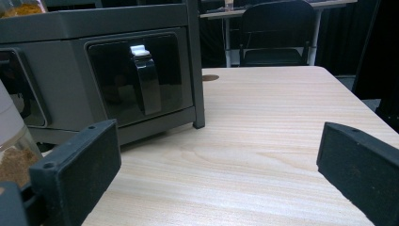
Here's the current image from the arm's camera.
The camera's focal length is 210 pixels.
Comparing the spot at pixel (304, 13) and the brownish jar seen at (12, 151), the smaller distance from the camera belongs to the brownish jar seen at (12, 151).
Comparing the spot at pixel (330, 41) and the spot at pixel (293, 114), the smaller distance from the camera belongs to the spot at pixel (293, 114).
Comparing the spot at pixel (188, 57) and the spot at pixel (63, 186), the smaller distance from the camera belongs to the spot at pixel (63, 186).
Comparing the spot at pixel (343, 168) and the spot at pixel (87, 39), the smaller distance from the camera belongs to the spot at pixel (343, 168).
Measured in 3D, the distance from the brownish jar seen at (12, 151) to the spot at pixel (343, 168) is 25.0 cm.
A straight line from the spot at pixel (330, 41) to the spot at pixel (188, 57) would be 225.6 cm long.
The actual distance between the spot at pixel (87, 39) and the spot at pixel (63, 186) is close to 25.3 cm.
